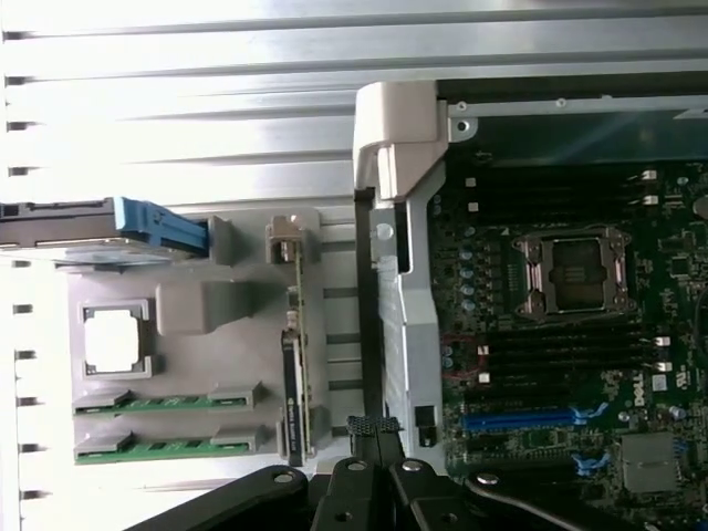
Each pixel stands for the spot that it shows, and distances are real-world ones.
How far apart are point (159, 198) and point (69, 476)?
0.823 ft

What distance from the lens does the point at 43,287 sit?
0.374m

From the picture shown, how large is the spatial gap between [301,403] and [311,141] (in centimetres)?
22.0

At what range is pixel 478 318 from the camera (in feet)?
1.183

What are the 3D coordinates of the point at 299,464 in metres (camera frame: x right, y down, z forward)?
(-0.037, 0.133, 0.298)

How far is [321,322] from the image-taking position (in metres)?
0.374

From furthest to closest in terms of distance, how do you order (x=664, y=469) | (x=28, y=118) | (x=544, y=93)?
1. (x=28, y=118)
2. (x=664, y=469)
3. (x=544, y=93)

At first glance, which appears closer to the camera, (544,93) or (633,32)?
(544,93)

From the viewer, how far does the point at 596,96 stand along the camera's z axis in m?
0.218

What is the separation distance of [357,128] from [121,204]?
0.409 feet

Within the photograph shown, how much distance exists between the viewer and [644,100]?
0.741 ft

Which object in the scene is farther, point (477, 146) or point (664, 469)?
point (664, 469)

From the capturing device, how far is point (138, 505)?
369 millimetres

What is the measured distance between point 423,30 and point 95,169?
1.029 feet

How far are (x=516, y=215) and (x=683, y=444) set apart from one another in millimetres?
237

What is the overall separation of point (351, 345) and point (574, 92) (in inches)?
9.84

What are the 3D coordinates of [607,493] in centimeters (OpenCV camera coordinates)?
(21.3, 18.7, 36.0)

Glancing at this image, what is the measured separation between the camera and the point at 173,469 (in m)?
0.369

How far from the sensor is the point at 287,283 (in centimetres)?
37.1

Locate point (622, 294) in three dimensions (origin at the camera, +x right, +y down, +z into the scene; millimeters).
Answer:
(224, 20, 359)

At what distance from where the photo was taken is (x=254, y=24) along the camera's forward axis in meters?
0.384

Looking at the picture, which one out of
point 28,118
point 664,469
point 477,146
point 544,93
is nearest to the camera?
point 544,93

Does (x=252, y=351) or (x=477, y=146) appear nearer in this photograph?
(x=477, y=146)
